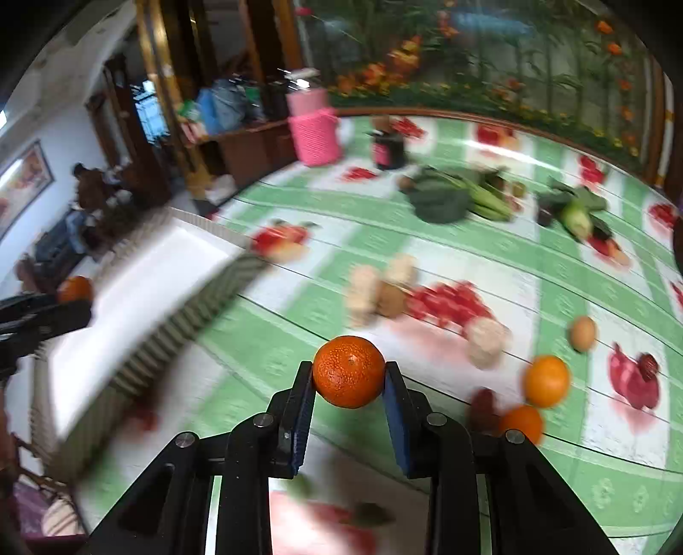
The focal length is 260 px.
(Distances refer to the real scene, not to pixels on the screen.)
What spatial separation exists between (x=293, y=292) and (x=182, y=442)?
17.2cm

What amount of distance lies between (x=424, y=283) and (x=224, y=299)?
0.571 feet

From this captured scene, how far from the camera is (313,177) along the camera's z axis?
0.397 m

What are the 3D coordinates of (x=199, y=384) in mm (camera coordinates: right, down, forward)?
(-110, 61, 174)

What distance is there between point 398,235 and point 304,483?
9.12 inches

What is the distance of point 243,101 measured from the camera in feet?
3.647

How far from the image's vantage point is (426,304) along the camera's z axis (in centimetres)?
19.6

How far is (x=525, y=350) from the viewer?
155 millimetres

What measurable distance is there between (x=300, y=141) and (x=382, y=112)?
85.0cm

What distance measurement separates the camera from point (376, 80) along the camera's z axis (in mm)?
877

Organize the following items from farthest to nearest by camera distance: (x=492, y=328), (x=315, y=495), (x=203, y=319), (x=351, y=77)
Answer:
(x=351, y=77) → (x=203, y=319) → (x=492, y=328) → (x=315, y=495)

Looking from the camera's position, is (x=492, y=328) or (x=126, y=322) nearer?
(x=492, y=328)

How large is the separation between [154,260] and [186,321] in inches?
6.89

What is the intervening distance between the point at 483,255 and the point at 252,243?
216mm

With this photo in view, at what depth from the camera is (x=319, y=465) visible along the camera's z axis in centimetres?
13.0

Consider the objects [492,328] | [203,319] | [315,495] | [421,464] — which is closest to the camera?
[421,464]

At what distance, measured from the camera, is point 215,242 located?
272 millimetres

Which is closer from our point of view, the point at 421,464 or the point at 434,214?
the point at 421,464

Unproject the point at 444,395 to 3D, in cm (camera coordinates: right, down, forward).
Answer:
(6.3, 5.7, 14.8)

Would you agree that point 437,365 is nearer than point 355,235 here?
Yes

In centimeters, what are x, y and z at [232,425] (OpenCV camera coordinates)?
(-7.4, 8.0, 15.0)

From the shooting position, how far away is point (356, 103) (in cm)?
101.5

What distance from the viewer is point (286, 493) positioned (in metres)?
0.119
